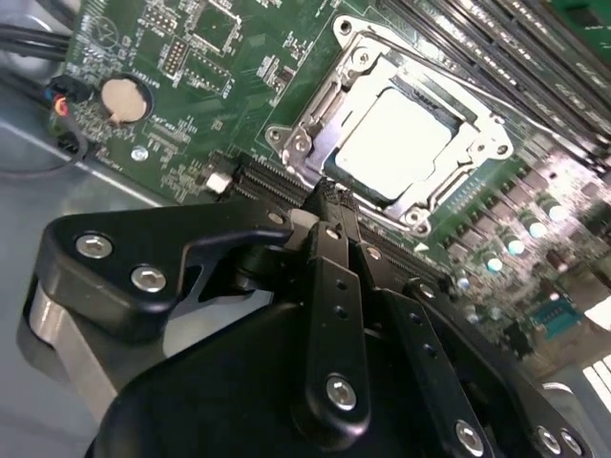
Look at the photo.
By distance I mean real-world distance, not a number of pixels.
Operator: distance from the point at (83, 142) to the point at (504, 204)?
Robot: 205 mm
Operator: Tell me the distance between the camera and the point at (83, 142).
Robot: 172 mm
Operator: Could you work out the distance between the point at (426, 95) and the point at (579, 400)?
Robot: 184 mm
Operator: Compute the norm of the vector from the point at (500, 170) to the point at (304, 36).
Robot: 114 mm
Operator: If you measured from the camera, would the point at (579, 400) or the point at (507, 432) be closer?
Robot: the point at (507, 432)
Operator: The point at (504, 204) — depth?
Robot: 190 mm
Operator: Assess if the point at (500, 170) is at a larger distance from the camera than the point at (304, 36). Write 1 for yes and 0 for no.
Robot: 1
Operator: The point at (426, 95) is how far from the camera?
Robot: 166 mm
